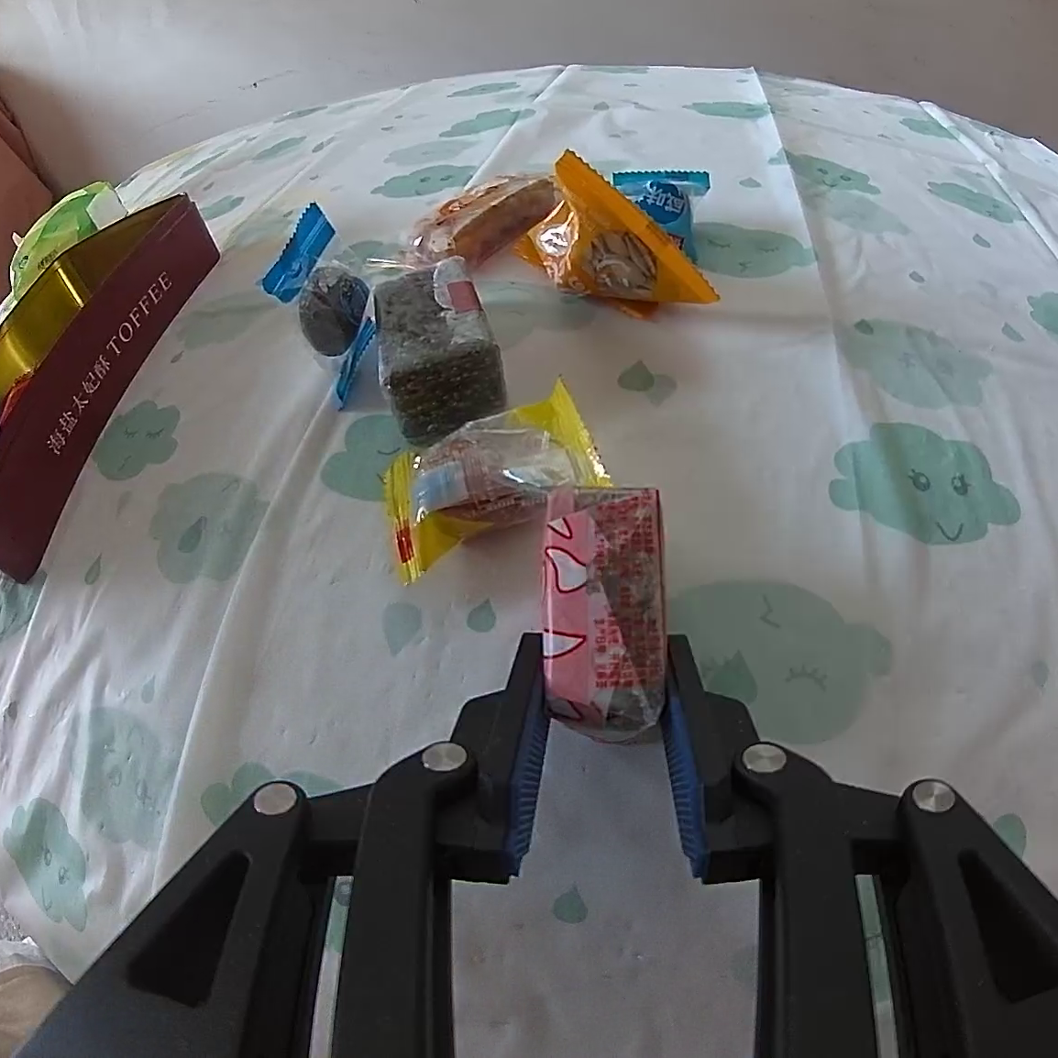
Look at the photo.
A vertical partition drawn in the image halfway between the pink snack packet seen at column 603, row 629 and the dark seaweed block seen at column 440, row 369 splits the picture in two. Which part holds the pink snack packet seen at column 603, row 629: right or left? right
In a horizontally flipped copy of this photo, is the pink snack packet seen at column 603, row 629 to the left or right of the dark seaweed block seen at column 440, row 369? left
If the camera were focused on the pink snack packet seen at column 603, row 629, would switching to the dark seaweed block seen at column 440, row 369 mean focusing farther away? yes
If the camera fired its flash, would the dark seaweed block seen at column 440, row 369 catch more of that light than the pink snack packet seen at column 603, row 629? no
